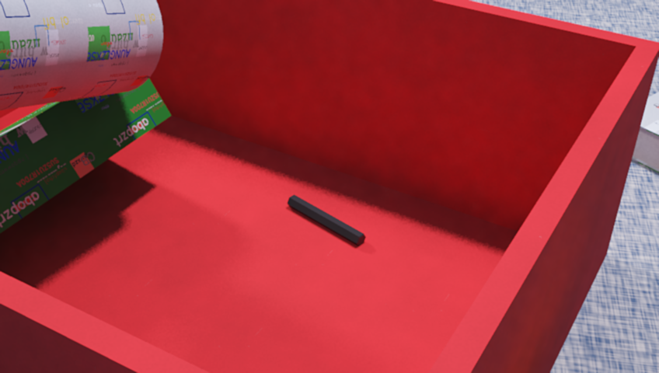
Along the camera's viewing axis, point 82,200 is 46 cm out.
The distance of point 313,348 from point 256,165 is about 15 cm.
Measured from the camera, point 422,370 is 36 cm away.
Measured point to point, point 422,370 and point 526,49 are 15 cm apart.
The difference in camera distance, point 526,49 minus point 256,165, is -10 cm.
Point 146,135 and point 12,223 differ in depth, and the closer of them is point 12,223.
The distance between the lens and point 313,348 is 37 cm.
